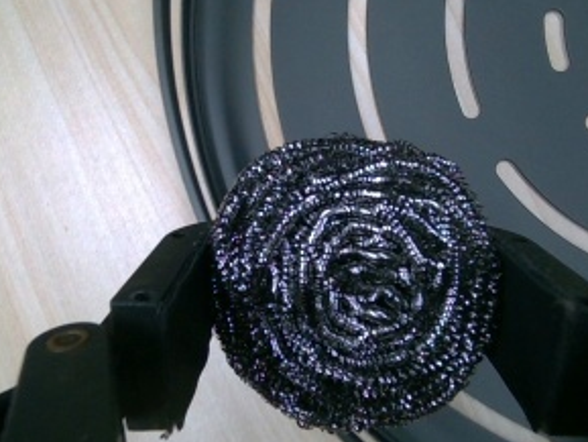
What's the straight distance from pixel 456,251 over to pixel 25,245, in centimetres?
I get 18.2 centimetres.
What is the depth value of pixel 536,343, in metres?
0.073 metres.
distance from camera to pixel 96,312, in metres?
The camera is 0.187 metres from pixel 96,312.
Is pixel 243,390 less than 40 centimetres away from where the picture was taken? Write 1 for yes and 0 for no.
1
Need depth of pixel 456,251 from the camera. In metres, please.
Roughly 0.080 metres.
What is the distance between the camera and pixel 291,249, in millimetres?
I'd say 79 millimetres.
